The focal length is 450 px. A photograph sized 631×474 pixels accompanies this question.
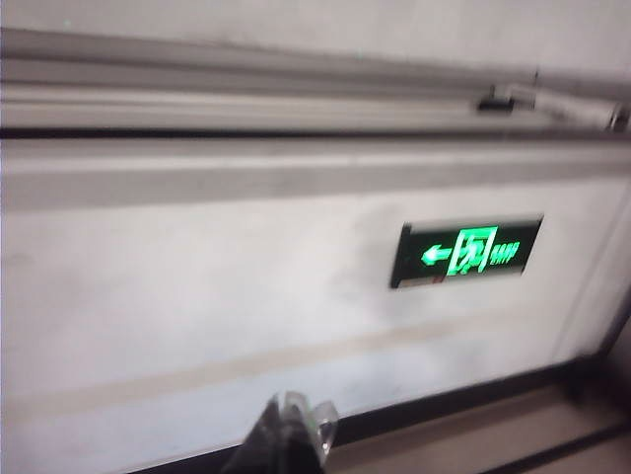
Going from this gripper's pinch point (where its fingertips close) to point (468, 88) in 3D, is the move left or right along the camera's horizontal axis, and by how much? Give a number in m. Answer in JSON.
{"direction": "right", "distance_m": 0.149}

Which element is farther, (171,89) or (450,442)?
(450,442)

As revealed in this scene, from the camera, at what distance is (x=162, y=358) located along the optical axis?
2.801ft

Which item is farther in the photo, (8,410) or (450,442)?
(450,442)

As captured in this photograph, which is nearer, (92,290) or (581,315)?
(92,290)

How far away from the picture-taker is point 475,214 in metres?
0.97

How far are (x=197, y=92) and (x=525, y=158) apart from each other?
0.80 meters

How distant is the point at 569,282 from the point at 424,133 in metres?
1.01

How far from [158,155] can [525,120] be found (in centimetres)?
50.4

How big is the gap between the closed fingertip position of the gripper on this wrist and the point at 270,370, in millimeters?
924

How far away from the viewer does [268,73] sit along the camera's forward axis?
0.36 m

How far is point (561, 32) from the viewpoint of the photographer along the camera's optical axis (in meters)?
0.48

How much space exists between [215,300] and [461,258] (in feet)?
1.81

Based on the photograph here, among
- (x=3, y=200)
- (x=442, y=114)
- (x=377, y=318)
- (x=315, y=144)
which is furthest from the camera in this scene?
(x=377, y=318)

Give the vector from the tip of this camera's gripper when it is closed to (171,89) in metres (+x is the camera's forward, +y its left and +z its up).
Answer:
(0.241, 0.105, 0.149)

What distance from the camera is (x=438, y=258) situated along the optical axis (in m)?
0.99

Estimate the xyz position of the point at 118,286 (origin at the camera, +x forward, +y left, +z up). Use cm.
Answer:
(74.7, 34.1, -8.1)

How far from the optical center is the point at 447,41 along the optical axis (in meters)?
0.44

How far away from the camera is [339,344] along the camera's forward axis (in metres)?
1.02

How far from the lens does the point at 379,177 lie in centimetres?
83.4

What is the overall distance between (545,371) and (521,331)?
0.27m

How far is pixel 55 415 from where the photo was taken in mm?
827

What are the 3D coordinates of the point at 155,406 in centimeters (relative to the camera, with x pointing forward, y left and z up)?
(90.6, 34.0, -33.8)

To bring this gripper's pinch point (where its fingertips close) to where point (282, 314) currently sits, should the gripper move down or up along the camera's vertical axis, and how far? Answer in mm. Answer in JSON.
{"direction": "down", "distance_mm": 117}

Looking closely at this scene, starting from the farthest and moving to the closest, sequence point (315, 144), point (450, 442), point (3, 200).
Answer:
point (450, 442) > point (315, 144) > point (3, 200)

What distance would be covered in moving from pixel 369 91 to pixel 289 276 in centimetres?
52.6

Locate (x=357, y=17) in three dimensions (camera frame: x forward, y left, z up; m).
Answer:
(0.404, -0.030, 0.198)
